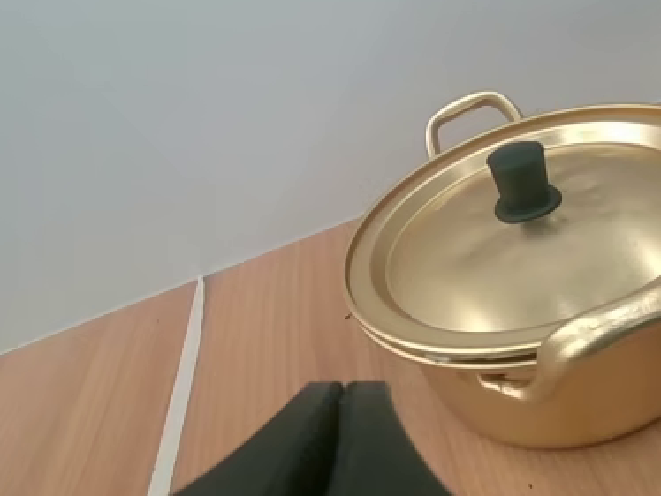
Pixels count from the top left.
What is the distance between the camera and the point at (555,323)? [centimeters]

21.8 cm

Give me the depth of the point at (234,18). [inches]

17.1 in

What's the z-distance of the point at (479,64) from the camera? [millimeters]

452 mm

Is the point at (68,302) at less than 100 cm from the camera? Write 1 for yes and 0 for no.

1

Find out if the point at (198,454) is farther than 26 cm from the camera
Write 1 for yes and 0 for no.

1

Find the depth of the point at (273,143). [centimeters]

47.7 cm

